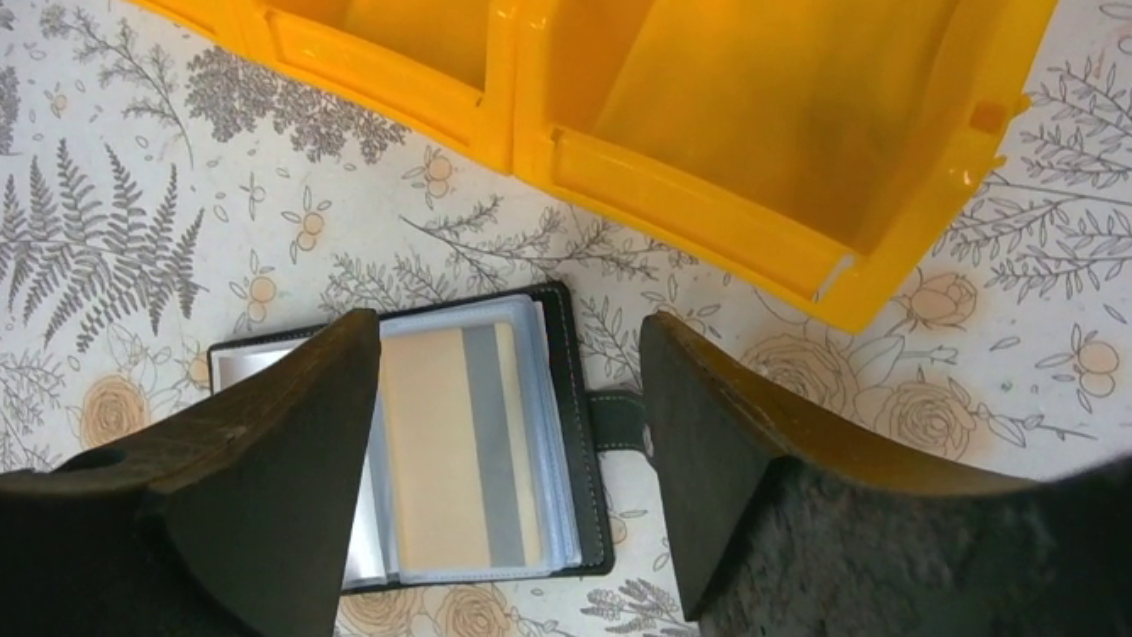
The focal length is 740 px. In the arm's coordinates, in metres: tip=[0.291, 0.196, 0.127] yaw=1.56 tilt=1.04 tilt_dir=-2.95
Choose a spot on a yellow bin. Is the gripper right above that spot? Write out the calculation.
Yellow bin: at (702, 17)
Where the gripper would land: (623, 332)
Gap right in the image ≈ 0.034 m
Gap up in the image ≈ 0.113 m
Image right, in the arm's axes = (cos(yaw), sin(yaw)) = (cos(1.56), sin(1.56)) = (0.011, 1.000)
Image up, in the arm's axes = (-sin(yaw), cos(yaw)) = (-1.000, 0.011)
Move = gap right × image right + gap up × image up = 0.034 × (0.011, 1.000) + 0.113 × (-1.000, 0.011) = (-0.113, 0.035) m
Goal = tip + move = (0.291, 0.196) + (-0.113, 0.035) = (0.178, 0.231) m
Length of the move = √((-0.113)² + 0.035²) = 0.118 m
Lined up (within 0.02 m)? 0.118 ≥ 0.02, so no
